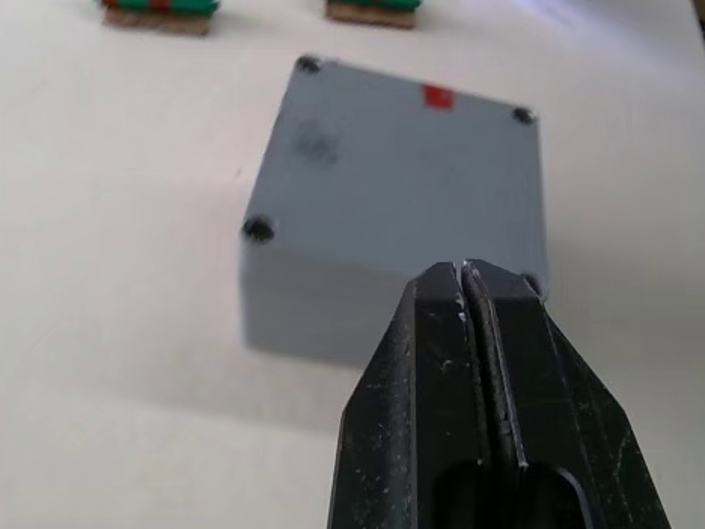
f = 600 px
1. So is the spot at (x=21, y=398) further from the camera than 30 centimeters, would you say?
No
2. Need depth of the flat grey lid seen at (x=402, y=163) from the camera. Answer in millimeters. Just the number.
162
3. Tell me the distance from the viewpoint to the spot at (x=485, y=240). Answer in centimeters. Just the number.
15.2
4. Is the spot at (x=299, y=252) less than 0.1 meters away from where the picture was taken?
No
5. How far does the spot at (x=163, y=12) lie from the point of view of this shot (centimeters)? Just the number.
26.0
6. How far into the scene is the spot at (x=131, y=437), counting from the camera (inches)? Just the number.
6.7
